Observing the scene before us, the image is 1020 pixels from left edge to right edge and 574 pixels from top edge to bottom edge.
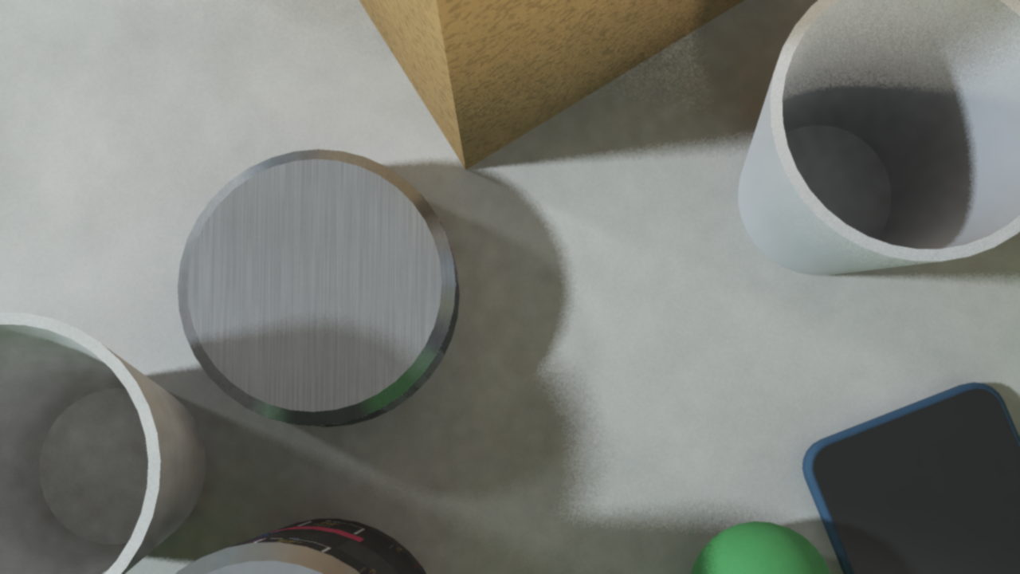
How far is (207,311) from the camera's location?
38.6 cm

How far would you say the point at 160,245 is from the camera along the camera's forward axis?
0.42 meters

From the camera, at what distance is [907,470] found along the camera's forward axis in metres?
0.41

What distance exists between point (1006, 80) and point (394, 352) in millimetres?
187

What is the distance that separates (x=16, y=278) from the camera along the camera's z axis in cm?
42.3

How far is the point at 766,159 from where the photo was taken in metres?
0.34

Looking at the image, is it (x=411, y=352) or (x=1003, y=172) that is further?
(x=411, y=352)

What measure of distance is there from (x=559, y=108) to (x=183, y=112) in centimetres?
12.6

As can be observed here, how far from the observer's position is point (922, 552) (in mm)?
403

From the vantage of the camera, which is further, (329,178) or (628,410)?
(628,410)

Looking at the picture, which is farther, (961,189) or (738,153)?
(738,153)

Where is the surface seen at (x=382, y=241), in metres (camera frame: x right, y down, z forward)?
(-0.039, -0.014, 0.389)

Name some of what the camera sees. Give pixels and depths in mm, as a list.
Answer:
- cup (888, 136): 410 mm

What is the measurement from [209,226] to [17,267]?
0.263ft

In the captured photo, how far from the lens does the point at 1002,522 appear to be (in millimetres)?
404

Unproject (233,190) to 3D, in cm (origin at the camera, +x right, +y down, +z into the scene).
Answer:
(-8.4, -3.0, 39.1)

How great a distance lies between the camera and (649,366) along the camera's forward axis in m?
0.42

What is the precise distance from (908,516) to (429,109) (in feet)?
0.66
